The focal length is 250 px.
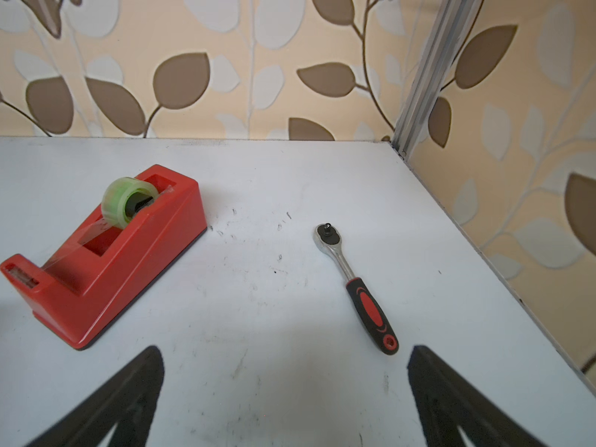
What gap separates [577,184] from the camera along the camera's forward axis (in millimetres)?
268

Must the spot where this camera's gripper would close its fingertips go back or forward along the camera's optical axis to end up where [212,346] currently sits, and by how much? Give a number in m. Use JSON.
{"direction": "forward", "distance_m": 0.105}

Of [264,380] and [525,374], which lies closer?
[264,380]

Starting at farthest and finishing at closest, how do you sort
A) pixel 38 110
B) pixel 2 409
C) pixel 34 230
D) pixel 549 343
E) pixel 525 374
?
pixel 38 110, pixel 34 230, pixel 549 343, pixel 525 374, pixel 2 409

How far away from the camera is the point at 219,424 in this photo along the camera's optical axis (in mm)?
169

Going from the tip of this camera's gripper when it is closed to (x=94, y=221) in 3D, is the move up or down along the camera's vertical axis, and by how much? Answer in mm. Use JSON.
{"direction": "up", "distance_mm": 50}

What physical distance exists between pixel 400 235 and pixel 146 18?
17.97 inches

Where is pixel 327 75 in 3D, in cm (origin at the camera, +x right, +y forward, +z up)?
(5.1, 43.4, 24.2)

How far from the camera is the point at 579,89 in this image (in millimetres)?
262

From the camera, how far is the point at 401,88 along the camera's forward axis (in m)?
0.47

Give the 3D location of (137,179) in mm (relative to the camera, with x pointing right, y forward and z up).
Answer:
(-145, 217, 37)

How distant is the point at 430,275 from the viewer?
10.87 inches

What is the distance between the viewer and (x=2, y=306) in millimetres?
203

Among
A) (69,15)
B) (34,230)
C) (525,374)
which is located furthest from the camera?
(69,15)

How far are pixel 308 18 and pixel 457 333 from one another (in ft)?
1.42

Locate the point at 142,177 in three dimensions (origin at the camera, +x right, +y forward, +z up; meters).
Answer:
(-0.154, 0.238, 0.043)

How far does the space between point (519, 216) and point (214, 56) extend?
1.578 ft

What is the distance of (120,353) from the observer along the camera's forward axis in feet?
0.62

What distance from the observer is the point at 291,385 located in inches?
7.45

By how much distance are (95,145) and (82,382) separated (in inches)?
14.43

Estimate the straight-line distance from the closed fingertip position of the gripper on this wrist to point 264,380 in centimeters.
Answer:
11.5

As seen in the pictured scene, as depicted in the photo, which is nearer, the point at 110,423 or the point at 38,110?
the point at 110,423

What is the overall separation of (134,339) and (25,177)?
30.8 cm

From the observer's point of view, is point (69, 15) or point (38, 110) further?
point (38, 110)

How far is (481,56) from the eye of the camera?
0.37 metres

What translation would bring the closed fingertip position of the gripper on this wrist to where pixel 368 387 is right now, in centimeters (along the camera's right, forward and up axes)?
(5.8, 9.9, -6.8)

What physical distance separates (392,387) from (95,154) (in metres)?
0.48
